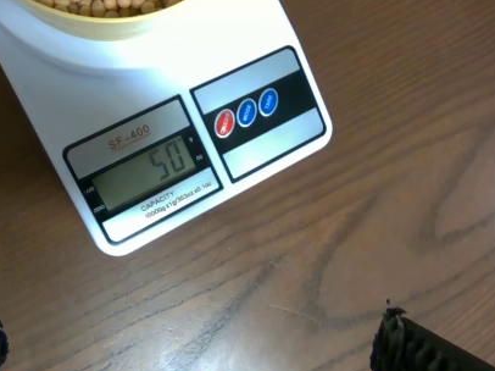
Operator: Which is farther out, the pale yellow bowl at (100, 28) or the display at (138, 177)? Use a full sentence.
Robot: For the pale yellow bowl at (100, 28) versus the display at (138, 177), the deeper object is the display.
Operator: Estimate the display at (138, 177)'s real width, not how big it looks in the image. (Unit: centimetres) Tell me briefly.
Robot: In reality, the display at (138, 177) is 2.0cm wide.
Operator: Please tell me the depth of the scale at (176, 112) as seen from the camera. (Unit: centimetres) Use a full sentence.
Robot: From the viewpoint of this photo, the scale at (176, 112) is 20.7cm away.
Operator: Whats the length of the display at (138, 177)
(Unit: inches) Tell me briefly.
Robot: The longest side of the display at (138, 177) is approximately 2.0in.
